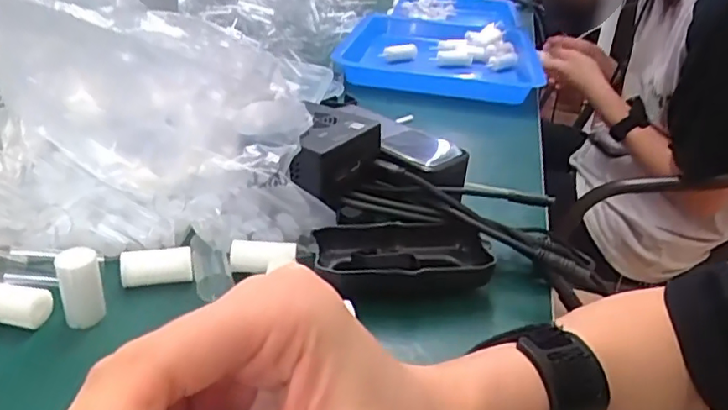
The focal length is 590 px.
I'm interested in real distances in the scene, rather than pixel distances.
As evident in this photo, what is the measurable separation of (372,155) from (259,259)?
4.44 inches

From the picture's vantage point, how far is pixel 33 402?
0.282 metres

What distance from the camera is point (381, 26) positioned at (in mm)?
985

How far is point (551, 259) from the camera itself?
35.8 cm

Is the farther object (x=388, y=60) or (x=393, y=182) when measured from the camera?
(x=388, y=60)

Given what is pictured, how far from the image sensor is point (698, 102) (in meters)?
0.810

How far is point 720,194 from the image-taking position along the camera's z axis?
0.881 m

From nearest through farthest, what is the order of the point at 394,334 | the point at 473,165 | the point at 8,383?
the point at 8,383 → the point at 394,334 → the point at 473,165

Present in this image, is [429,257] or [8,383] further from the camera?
[429,257]

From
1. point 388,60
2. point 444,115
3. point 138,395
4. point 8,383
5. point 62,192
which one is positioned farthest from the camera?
point 388,60

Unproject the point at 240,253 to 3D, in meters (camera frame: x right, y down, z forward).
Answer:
(-0.076, 0.030, 0.363)

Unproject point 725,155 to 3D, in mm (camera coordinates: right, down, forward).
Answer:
(507, -70, 822)

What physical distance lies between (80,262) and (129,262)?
38 mm

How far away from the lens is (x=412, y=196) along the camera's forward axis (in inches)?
15.78

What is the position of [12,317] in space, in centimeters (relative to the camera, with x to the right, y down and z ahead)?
(-18.4, 5.9, 30.7)

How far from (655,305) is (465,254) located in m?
0.127

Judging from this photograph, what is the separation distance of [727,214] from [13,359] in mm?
962

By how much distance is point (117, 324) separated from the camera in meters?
0.331

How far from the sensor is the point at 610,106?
102.6 centimetres

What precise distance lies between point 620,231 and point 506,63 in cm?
36.6

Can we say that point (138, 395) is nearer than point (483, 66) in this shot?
Yes

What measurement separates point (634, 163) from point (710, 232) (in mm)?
166

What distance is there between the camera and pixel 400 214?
397 millimetres
